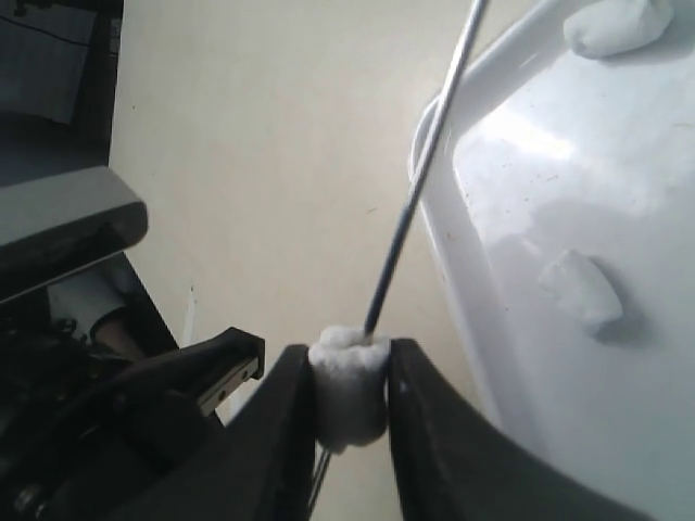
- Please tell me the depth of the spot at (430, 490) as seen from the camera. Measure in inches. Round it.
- 3 in.
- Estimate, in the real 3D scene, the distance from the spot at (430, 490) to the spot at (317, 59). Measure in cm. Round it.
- 29 cm.
